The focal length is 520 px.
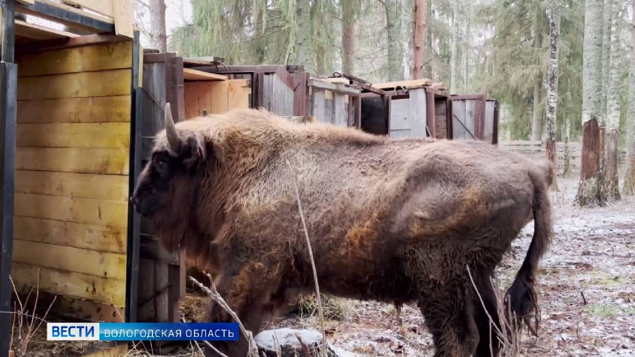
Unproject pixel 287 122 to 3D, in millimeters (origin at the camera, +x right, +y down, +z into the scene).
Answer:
(-247, -469, 4344)

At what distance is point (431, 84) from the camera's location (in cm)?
945

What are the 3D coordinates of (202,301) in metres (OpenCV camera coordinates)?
(-1.26, 1.35, 5.76)

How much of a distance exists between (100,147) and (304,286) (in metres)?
2.23

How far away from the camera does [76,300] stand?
4.74 m

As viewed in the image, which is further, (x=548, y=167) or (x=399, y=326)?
(x=399, y=326)

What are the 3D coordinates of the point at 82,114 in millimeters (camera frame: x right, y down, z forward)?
(-2099, -573, 4672)

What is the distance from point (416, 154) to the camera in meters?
3.60

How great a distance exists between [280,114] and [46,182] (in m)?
2.40

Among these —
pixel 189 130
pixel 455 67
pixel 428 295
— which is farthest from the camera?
pixel 455 67

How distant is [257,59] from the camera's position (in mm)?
12914

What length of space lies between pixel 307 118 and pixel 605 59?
15.2 metres

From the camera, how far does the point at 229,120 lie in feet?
13.9

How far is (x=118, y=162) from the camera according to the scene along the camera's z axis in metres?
4.46

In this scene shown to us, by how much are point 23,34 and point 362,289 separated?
12.0 ft

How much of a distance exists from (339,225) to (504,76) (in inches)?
820

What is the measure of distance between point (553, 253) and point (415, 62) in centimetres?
704

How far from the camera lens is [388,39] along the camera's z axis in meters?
15.0

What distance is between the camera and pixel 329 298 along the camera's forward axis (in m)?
5.67

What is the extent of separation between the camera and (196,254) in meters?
4.28

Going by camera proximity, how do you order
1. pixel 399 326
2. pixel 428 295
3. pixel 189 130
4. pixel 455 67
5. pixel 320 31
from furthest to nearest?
pixel 455 67 > pixel 320 31 > pixel 399 326 > pixel 189 130 > pixel 428 295

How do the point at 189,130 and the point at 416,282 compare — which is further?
the point at 189,130
